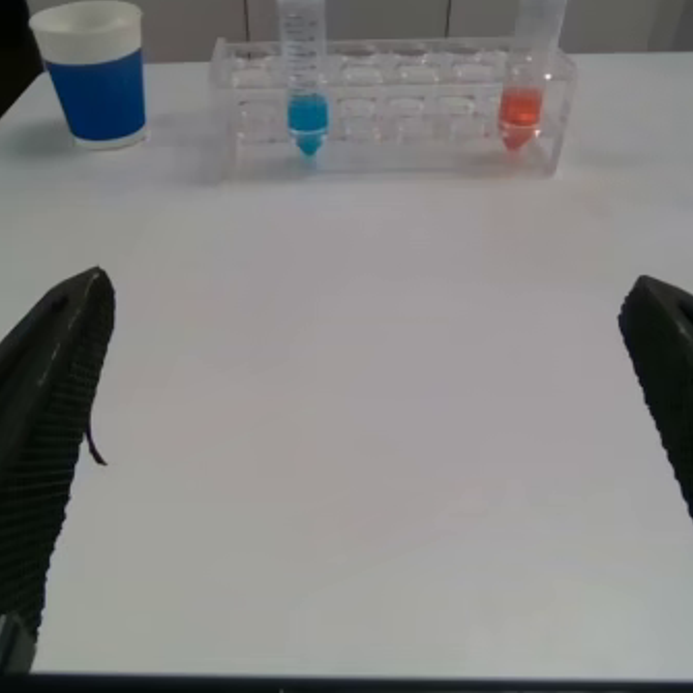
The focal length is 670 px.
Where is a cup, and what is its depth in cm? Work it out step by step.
Position in the image: (106, 54)
Opposite edges: (85, 3), (89, 147)
Span in pixels = sqrt((89 - 85)^2 + (147 - 3)^2) = 144 px
True span: about 10.6 cm
Depth = focal length * true span / span in pixels = 670 * 10.6 / 144 = 49.3 cm
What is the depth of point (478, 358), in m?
0.328
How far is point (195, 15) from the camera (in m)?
1.256
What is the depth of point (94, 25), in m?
0.497
